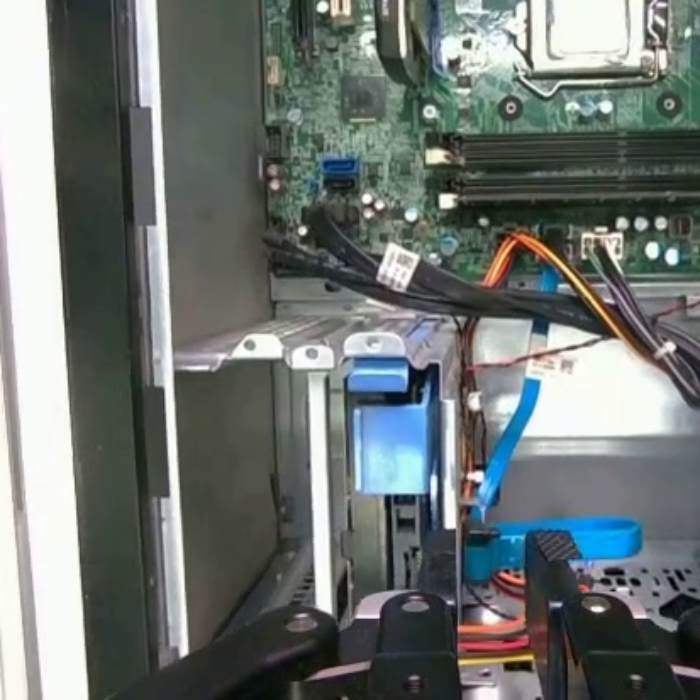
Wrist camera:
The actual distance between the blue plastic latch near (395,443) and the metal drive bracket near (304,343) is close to 4.0 centimeters.
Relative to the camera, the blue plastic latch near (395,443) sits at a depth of 19.6 centimeters.
